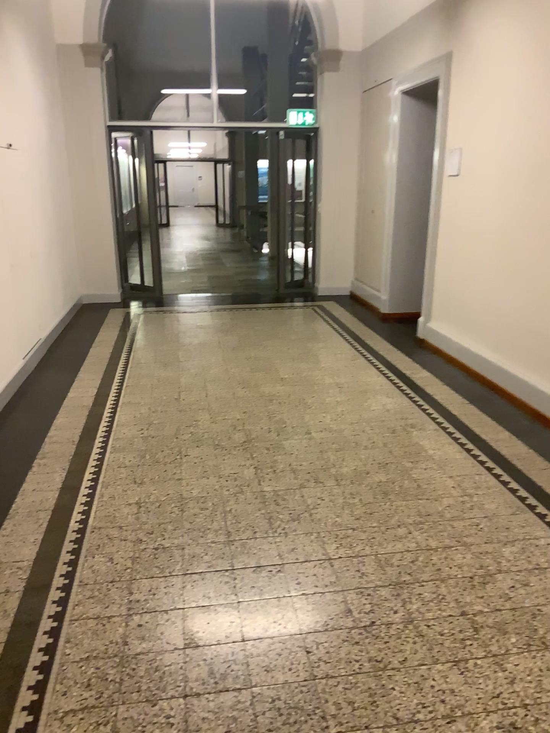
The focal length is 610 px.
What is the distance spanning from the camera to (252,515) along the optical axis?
283 centimetres

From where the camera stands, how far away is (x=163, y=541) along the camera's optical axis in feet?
8.59

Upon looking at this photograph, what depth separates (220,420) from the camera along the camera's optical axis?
12.9ft

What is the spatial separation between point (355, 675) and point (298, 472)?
1407 mm

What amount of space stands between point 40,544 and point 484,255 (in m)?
3.53

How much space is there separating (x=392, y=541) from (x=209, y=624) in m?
0.91

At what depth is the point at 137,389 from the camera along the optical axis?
4.48 metres

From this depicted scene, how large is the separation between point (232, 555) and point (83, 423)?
1.75m

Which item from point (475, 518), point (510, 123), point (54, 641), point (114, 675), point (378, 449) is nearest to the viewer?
point (114, 675)

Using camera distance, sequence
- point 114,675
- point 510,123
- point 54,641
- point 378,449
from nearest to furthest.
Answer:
point 114,675
point 54,641
point 378,449
point 510,123

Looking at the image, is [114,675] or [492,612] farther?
[492,612]

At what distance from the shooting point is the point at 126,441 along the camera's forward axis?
3.63 m

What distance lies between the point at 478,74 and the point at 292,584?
12.7 feet

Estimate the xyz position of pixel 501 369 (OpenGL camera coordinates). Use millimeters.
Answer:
(1637, -79, -4371)

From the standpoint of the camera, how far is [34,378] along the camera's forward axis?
4672 millimetres

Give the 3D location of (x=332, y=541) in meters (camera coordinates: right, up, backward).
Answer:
(0.25, -0.79, -2.63)

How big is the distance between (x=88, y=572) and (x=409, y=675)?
1.28 m

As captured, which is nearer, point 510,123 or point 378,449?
point 378,449

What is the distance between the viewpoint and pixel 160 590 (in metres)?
2.31

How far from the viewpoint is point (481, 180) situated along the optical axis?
443 centimetres

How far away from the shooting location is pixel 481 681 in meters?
1.89

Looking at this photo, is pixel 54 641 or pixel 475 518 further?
pixel 475 518

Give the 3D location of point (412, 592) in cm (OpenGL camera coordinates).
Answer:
(52, -89, -230)
